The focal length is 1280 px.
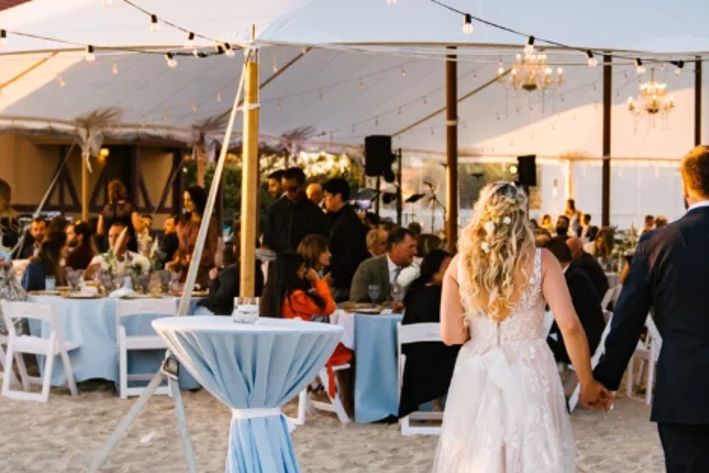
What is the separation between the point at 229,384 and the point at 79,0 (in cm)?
452

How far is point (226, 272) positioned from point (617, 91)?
905 centimetres

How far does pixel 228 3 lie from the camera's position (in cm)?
691

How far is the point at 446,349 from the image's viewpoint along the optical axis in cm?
637

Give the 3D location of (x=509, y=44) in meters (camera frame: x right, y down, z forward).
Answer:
(0.81, -1.00, 6.60)

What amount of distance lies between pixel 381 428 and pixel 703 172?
3.68 meters

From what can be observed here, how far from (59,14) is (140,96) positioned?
4.86m

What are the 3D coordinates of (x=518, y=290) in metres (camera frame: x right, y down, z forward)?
(0.45, 0.15, 3.48)

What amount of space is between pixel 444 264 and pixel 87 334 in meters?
2.55

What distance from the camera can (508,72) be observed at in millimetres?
12489

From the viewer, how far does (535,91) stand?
48.6 feet

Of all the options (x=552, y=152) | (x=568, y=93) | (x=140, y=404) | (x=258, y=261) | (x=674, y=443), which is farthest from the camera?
(x=552, y=152)

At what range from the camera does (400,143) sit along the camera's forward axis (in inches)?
681

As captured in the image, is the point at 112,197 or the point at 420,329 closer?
the point at 420,329

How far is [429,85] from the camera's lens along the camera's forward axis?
13.6m

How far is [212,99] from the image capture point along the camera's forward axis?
1294cm

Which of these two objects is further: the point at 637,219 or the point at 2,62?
the point at 637,219

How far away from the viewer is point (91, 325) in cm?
800

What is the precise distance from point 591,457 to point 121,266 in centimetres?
390

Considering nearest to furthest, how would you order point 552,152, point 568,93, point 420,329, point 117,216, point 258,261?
1. point 420,329
2. point 258,261
3. point 117,216
4. point 568,93
5. point 552,152

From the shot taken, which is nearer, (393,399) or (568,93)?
(393,399)

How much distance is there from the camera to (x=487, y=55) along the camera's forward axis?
7.43 meters

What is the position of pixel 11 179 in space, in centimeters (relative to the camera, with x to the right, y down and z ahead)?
(-509, -85, 1940)
